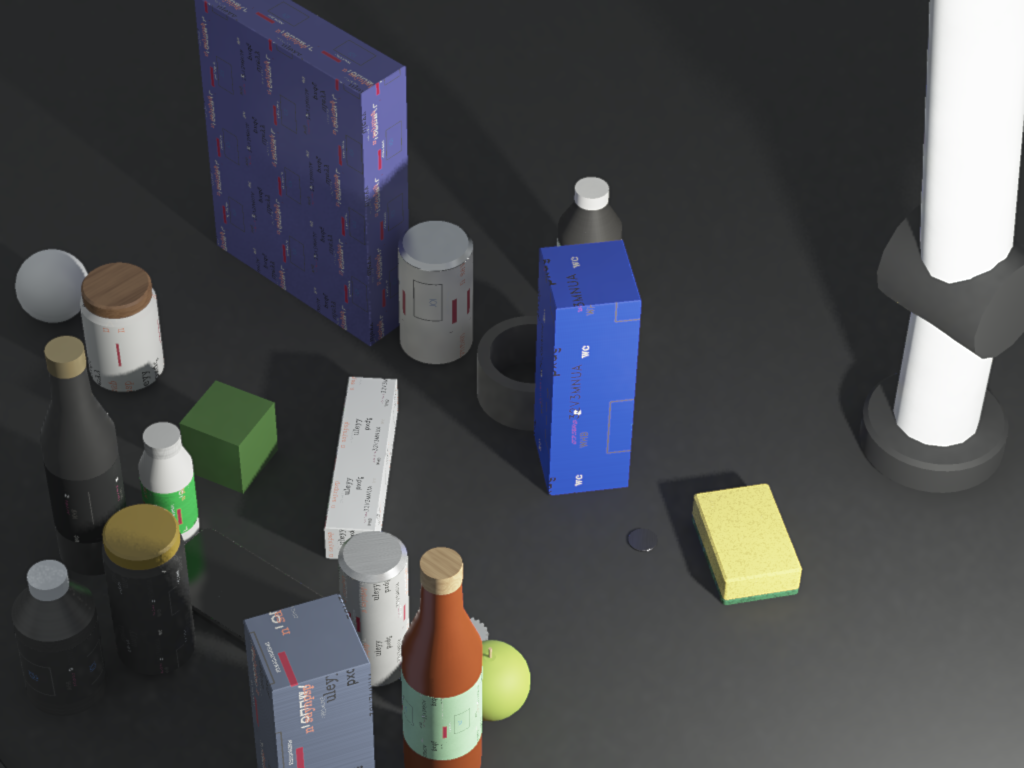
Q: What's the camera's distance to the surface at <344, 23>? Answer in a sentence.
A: The distance from the camera to the surface at <344, 23> comes out to 2.6 m.
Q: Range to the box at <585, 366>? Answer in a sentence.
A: Relative to the camera, the box at <585, 366> sits at a depth of 2.0 m.
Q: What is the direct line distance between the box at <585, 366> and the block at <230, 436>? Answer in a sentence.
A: The estimated distance from the block at <230, 436> to the box at <585, 366> is 0.3 m.
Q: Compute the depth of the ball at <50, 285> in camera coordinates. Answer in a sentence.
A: Looking through the camera, the ball at <50, 285> is about 2.2 m away.
